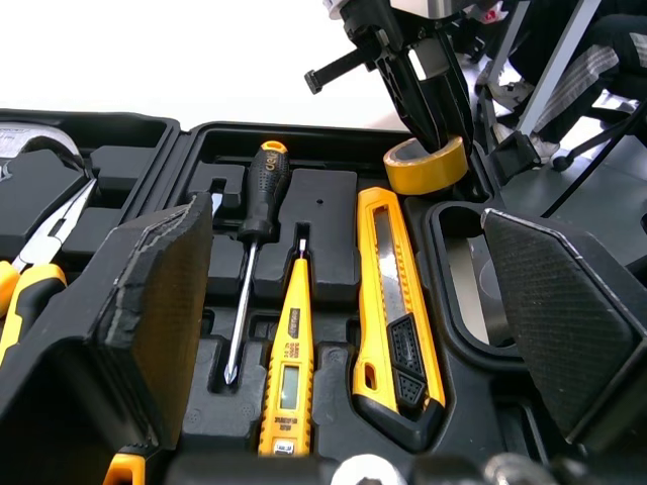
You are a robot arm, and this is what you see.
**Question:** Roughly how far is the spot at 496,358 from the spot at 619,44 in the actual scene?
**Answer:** Around 1.368 meters.

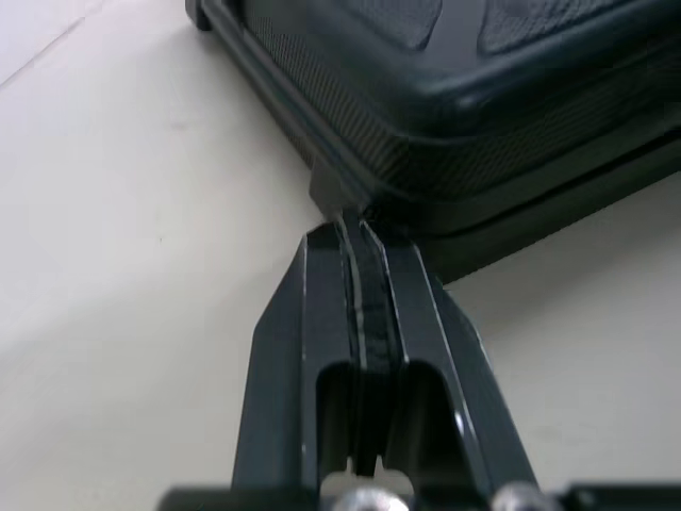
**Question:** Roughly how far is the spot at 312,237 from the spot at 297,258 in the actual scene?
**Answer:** Around 0.006 meters.

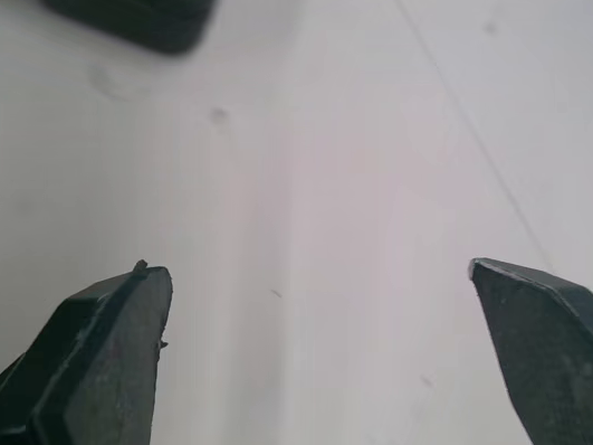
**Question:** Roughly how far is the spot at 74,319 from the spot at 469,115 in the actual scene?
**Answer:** Around 0.236 meters.

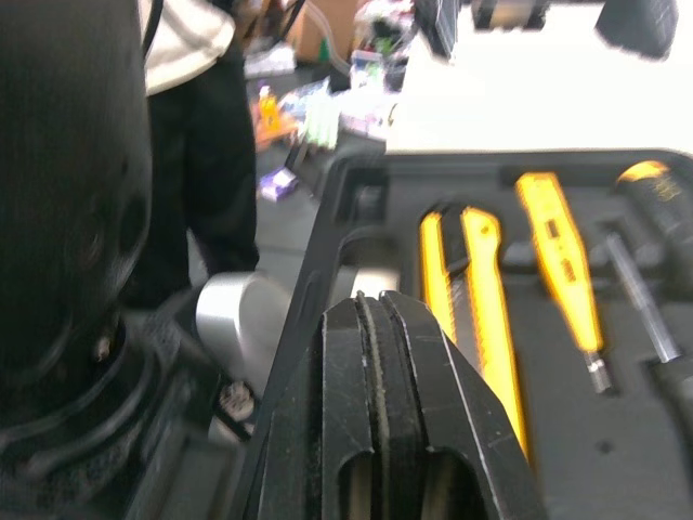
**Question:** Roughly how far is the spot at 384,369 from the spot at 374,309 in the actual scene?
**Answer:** Around 0.015 meters.

